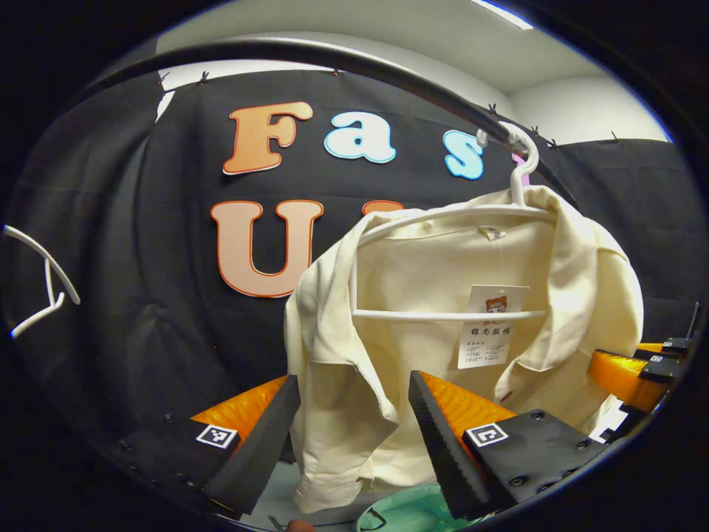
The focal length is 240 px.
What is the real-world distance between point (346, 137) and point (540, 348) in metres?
0.838

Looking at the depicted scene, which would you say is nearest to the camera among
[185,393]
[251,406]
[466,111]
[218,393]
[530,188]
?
[251,406]

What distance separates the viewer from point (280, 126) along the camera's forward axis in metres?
0.661

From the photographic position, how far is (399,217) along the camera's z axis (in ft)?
0.566

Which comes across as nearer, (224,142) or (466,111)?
(466,111)

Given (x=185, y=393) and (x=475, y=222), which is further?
(x=185, y=393)

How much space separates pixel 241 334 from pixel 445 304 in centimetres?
75.0

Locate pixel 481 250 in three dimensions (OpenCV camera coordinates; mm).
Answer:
(97, -14, 163)

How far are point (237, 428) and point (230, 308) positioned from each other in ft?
2.407

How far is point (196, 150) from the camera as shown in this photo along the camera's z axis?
0.612 metres

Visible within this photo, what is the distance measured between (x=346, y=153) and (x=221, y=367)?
996 mm

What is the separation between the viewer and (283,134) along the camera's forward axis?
2.187 ft

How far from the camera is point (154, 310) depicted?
22.49 inches

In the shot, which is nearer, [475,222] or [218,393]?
[475,222]

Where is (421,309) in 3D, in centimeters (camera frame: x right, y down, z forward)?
(5.2, 3.8, 17.5)

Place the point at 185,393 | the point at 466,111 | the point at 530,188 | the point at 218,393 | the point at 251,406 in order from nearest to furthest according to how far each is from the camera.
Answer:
1. the point at 251,406
2. the point at 466,111
3. the point at 530,188
4. the point at 185,393
5. the point at 218,393

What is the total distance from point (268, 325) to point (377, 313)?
65.4cm

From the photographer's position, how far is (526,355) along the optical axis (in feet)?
0.482

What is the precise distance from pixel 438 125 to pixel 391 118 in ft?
0.713

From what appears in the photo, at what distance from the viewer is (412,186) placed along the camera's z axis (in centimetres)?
75.8

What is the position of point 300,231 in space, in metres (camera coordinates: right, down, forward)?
(-0.167, -0.120, 0.705)

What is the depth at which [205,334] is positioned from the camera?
693 mm

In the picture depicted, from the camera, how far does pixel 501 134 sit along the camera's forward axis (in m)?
0.135
